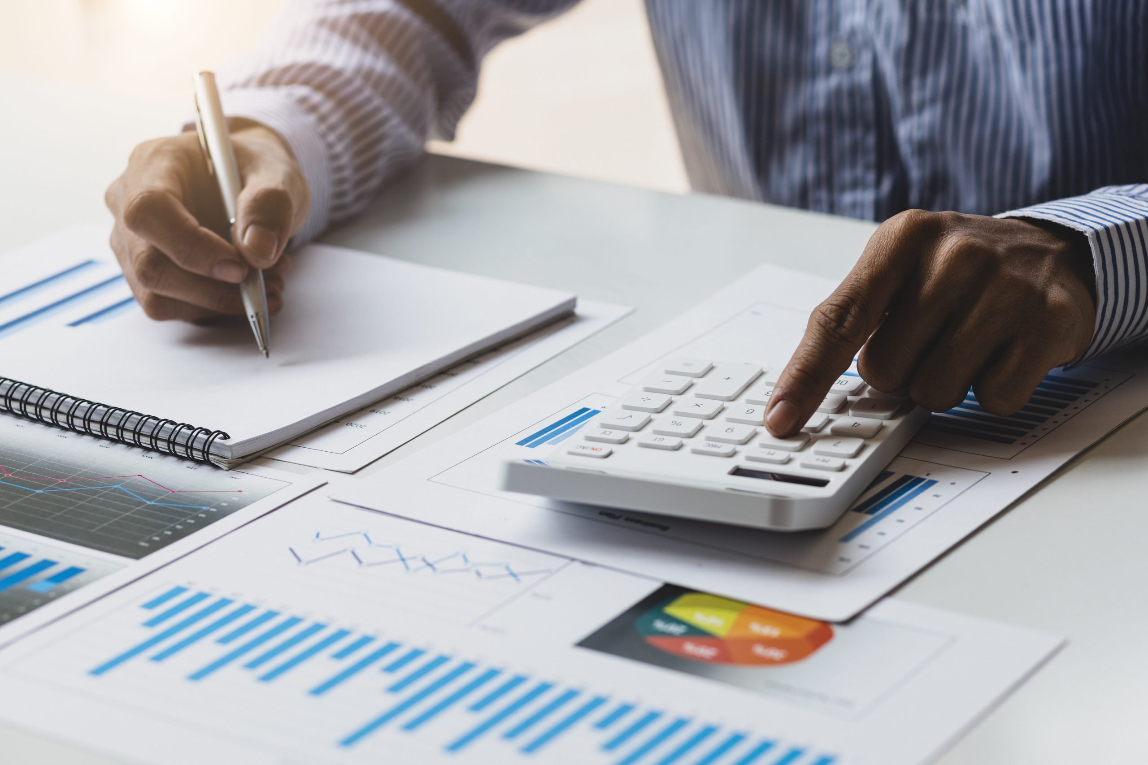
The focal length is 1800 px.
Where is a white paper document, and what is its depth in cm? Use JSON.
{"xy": [441, 394], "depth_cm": 75.5}
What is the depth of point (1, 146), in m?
1.098
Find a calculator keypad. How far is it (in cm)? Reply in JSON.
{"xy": [735, 420], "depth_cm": 66.8}
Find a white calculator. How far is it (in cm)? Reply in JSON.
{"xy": [724, 451], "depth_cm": 64.3}
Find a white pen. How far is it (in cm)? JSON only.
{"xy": [230, 194], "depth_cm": 83.3}
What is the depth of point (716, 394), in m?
0.685
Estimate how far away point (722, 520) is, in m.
0.616
